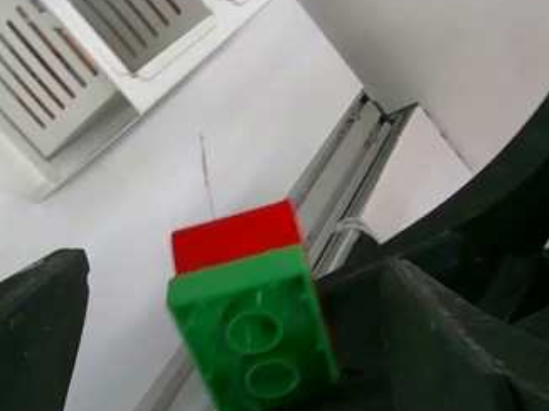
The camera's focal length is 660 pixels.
1. How far to the left or right of where the gripper is pointing is the green brick?
Right 0.4 cm.
